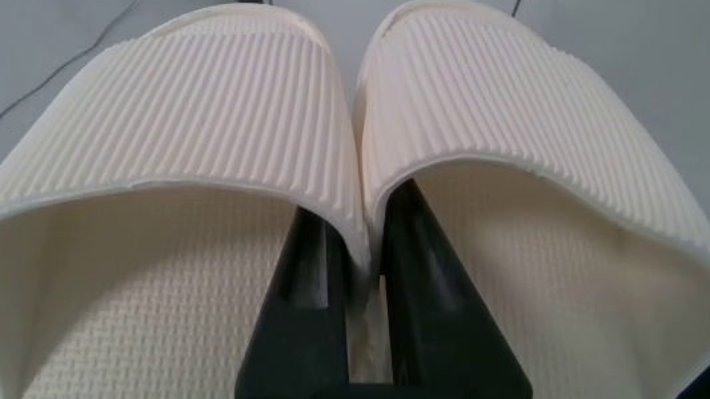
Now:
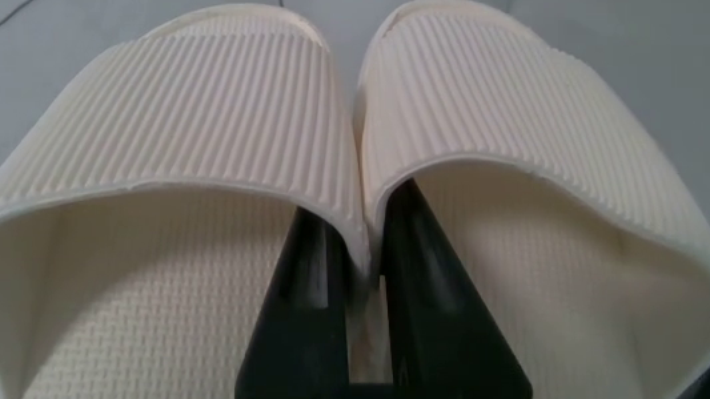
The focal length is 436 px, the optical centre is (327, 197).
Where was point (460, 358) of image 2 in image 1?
on the gripper
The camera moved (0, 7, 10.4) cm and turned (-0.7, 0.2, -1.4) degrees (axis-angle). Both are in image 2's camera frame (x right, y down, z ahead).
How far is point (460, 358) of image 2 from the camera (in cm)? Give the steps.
In image 1: it moves with the camera, so can't triangulate
Depth by eye ≈ 7.0 cm
